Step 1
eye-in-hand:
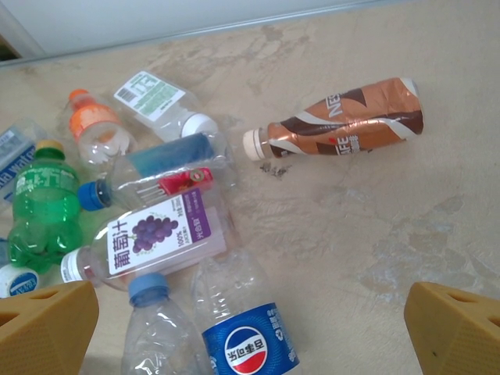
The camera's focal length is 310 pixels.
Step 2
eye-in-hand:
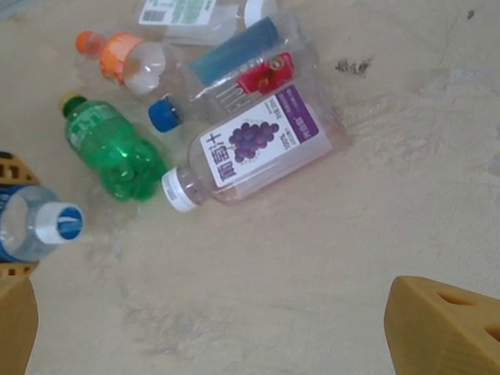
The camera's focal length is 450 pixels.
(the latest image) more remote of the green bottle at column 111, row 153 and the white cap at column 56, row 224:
the green bottle
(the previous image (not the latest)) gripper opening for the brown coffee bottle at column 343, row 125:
0.054 metres
